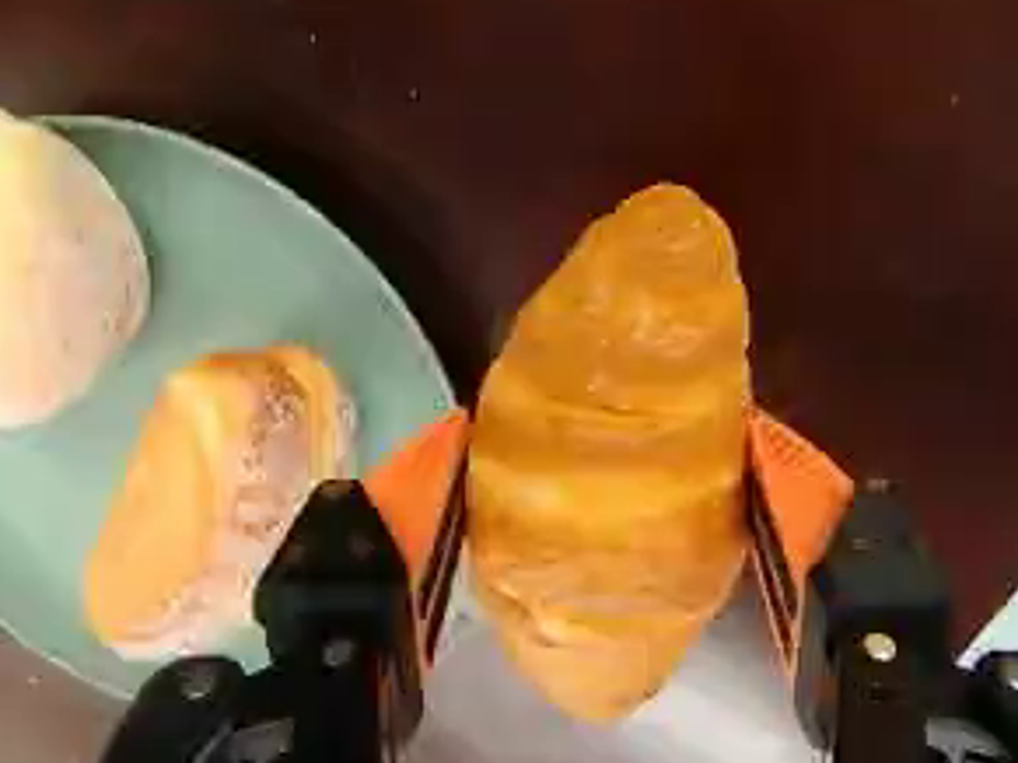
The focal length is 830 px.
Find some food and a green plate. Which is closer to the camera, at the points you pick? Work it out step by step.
Food: pixel (617, 397), depth ~ 16.3 cm
Green plate: pixel (250, 267), depth ~ 29.4 cm
Depths: 16.3 < 29.4
Closer: food
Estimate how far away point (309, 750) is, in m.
0.110
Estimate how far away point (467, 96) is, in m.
0.265
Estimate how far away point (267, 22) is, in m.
0.268
